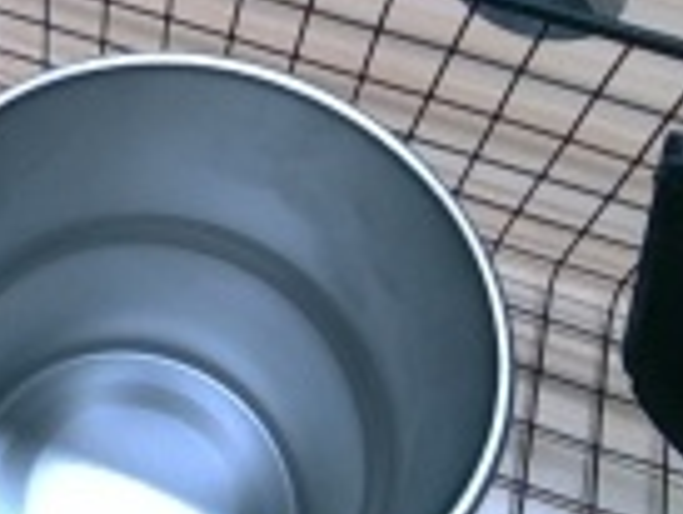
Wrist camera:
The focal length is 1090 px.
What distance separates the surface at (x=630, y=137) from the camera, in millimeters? Its depth is about 283 millimeters.
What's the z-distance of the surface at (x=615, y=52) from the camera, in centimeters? Estimated at 29.7 centimeters.
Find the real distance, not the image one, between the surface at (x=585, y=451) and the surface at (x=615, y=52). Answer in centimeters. They're about 11.2 centimeters apart.
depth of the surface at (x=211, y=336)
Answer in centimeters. Somewhere near 20.7 centimeters.
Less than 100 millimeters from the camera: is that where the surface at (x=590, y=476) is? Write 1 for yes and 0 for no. 0
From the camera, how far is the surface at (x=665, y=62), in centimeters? 29.9 centimeters, roughly.
